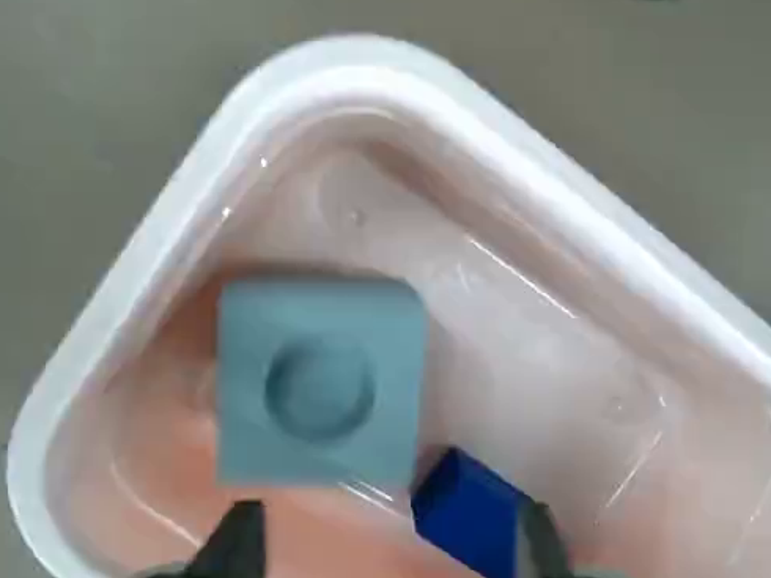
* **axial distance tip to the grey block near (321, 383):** 6.2 inches
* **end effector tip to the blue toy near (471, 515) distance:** 8.5 inches
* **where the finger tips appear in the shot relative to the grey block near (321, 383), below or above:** below
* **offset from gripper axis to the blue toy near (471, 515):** 1.2 inches to the right, 3.4 inches down
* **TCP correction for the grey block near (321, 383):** 1.9 inches to the left, 0.1 inches up
